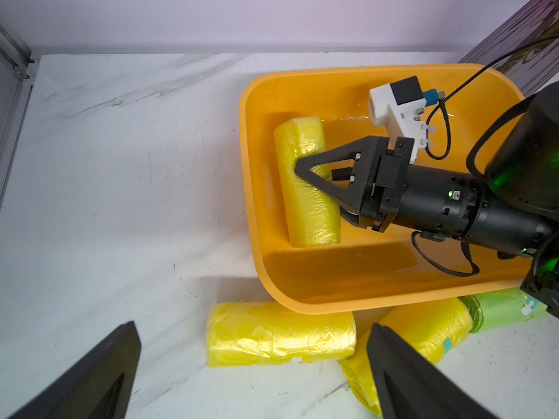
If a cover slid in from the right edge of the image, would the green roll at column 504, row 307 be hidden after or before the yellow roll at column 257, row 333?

before

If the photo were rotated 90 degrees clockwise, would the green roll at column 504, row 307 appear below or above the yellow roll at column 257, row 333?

below

